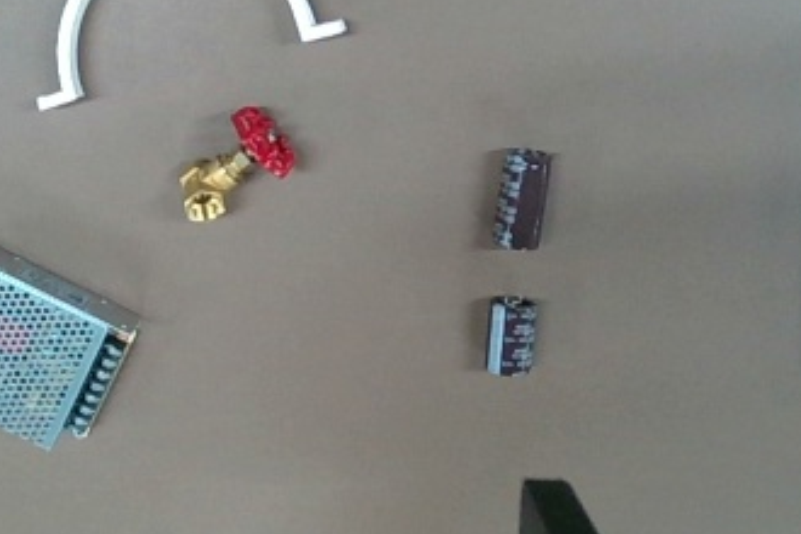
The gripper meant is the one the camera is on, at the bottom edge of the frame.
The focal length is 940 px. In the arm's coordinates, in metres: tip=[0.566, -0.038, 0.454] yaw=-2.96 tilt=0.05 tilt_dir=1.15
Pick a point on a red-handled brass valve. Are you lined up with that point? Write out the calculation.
Red-handled brass valve: pixel (209, 178)
Spot straight below the gripper: (306, 179)
Gap right in the image ≈ -0.060 m
Gap up in the image ≈ 0.006 m
Image right, in the arm's axes = (cos(yaw), sin(yaw)) = (cos(-2.96), sin(-2.96)) = (-0.984, -0.181)
Image up, in the arm's axes = (-sin(yaw), cos(yaw)) = (0.181, -0.984)
Move = gap right · image right + gap up · image up = -0.060 · (-0.984, -0.181) + 0.006 · (0.181, -0.984) = (0.060, 0.005) m
Target = tip + move = (0.566, -0.038) + (0.060, 0.005) = (0.626, -0.033) m
Distance to move = √(0.060² + 0.005²) = 0.060 m
Lined up (within 0.02 m)? 0.060 ≥ 0.02, so no
